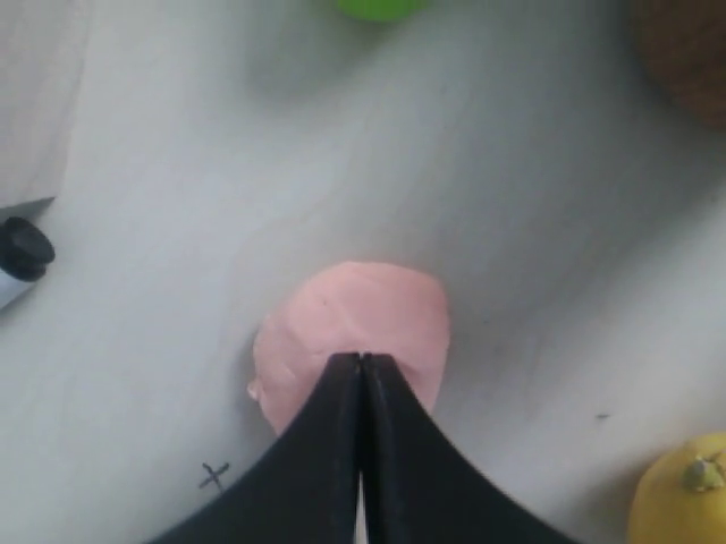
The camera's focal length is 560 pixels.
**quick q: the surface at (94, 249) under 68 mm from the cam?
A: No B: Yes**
A

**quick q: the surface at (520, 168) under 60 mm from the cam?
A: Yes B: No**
B

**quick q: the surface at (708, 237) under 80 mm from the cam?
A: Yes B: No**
B

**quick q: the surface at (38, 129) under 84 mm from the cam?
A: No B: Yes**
A

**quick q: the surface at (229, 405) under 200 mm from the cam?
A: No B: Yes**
B

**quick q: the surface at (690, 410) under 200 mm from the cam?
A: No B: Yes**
B

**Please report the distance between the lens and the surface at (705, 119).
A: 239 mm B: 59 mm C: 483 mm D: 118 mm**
D

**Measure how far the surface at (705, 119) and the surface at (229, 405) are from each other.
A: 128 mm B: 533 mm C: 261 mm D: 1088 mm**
A

